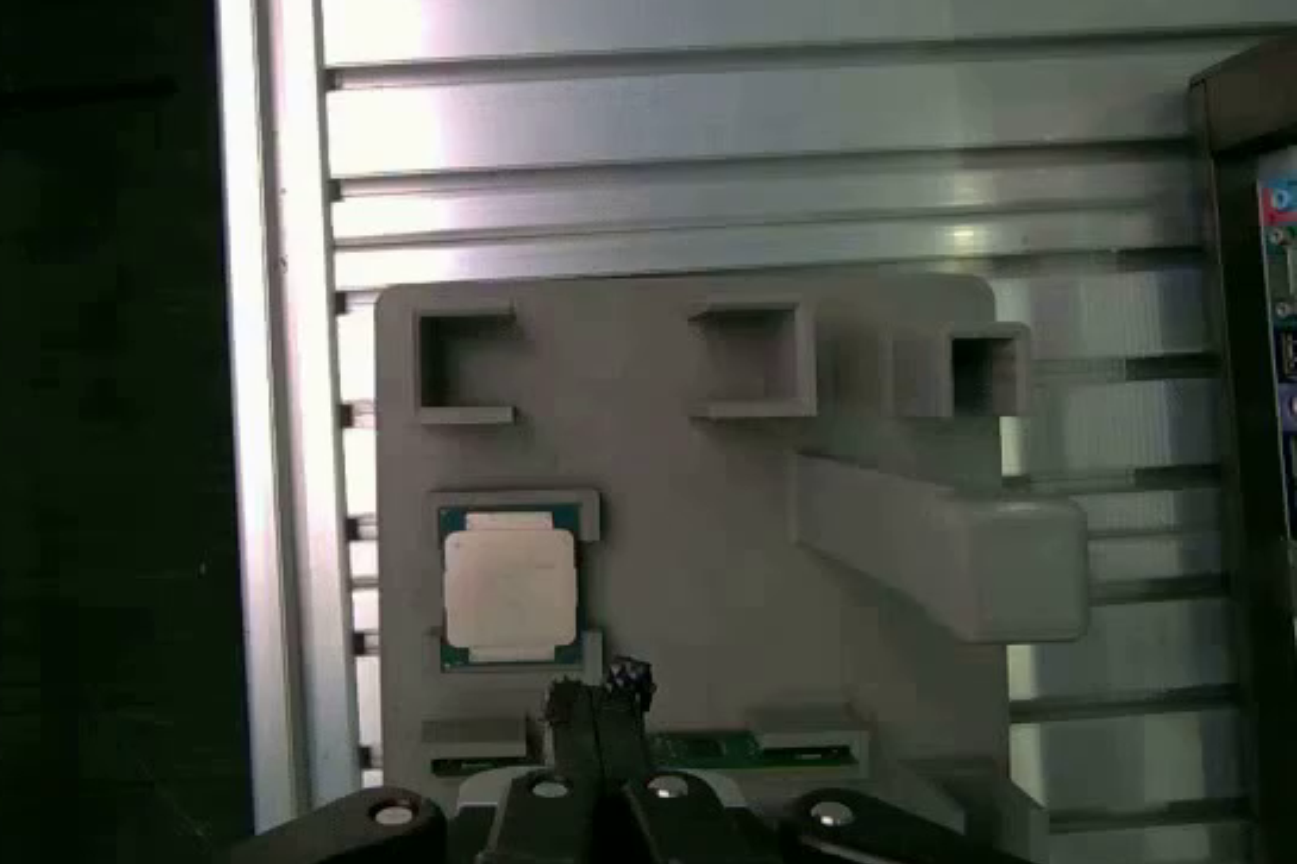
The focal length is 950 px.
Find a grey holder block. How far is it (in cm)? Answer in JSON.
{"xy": [993, 565], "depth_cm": 19.2}
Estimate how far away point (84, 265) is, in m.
1.210
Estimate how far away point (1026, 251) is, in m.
0.353
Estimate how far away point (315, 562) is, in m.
0.357
